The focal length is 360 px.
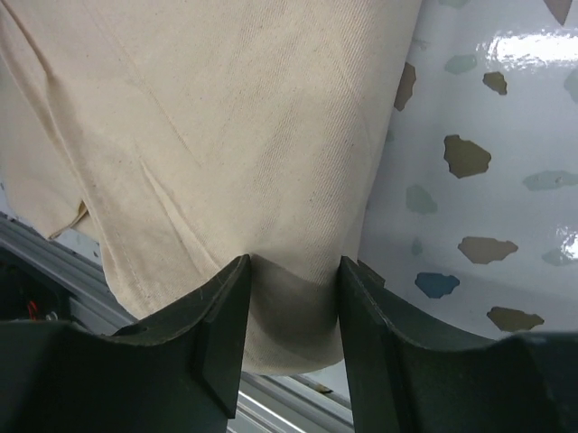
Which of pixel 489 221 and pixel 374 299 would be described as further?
pixel 489 221

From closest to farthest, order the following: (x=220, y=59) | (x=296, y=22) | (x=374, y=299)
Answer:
(x=374, y=299) < (x=296, y=22) < (x=220, y=59)

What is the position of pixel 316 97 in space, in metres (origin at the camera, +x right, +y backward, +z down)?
(0.007, -0.114, -0.040)

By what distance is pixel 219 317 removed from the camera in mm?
90

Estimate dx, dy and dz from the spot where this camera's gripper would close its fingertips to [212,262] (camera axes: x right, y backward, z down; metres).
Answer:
(-0.034, -0.003, 0.000)

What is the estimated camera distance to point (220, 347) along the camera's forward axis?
9.2cm

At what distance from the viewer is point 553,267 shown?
131mm

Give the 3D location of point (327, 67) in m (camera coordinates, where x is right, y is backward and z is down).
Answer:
(0.010, -0.112, -0.049)

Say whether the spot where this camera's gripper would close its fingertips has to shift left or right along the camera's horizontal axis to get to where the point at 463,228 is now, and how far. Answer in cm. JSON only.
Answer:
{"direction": "right", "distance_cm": 7.0}

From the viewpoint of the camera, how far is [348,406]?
0.203 m

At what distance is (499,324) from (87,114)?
21.7 centimetres

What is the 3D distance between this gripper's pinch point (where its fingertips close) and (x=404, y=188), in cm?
5.9

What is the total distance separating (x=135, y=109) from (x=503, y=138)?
16.0cm

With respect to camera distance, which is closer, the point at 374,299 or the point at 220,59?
the point at 374,299

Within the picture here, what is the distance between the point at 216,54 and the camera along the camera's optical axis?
0.140 metres

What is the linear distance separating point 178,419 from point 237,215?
8.4cm

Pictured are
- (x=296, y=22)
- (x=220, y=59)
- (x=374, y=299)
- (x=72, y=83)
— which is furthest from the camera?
(x=72, y=83)

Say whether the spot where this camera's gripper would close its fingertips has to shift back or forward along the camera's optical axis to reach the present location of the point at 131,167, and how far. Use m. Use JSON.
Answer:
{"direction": "forward", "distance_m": 0.021}

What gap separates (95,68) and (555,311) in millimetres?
232

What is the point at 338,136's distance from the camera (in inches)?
4.41

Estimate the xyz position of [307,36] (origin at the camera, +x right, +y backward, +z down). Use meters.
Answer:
(0.004, -0.115, -0.060)

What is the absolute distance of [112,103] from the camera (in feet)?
0.569

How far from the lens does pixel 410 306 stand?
9.3 cm

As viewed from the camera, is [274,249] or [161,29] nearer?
[274,249]

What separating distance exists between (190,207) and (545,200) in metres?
0.141

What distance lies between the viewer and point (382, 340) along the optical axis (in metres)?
0.072

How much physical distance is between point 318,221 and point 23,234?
0.447 m
